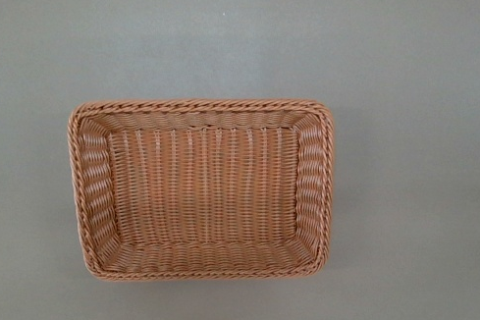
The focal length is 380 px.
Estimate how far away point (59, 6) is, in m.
0.499
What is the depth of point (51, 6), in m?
0.499
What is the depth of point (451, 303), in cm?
63.0
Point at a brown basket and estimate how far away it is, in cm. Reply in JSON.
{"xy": [195, 187], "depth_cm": 56.6}
